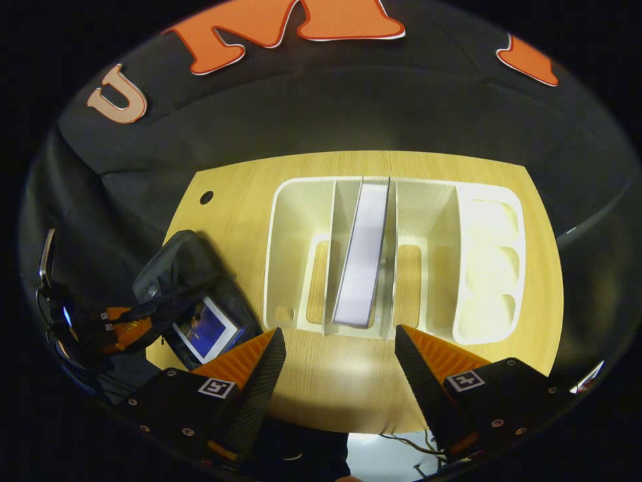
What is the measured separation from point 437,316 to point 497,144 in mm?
474

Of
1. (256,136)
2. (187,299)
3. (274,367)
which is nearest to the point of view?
(274,367)

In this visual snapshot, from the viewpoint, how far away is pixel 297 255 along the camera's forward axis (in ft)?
1.224

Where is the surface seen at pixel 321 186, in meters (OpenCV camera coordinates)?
(0.000, -0.086, 0.289)

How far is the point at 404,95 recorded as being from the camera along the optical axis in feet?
0.904

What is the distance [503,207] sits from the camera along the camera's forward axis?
0.204 m

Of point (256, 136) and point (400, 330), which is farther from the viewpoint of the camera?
point (256, 136)

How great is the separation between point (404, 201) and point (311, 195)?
0.137m

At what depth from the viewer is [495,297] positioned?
189 mm

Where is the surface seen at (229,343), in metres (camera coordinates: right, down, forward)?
(-0.188, 0.233, 0.360)

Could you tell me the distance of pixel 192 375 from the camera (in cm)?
6.8

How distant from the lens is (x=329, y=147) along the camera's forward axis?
531mm

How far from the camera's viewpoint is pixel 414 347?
102mm

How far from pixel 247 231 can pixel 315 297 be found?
25.7 cm

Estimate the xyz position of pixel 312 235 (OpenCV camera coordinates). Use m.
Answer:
(-0.017, -0.011, 0.427)

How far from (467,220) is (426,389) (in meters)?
0.228

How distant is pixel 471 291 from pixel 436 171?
389 millimetres

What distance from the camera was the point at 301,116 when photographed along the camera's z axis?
389 millimetres

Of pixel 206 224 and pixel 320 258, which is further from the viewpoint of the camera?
pixel 206 224

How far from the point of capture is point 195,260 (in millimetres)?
440

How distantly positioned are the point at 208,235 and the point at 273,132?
0.357m

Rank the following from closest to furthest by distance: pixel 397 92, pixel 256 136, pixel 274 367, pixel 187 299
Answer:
pixel 274 367 → pixel 397 92 → pixel 187 299 → pixel 256 136

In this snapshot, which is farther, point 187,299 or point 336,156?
point 336,156
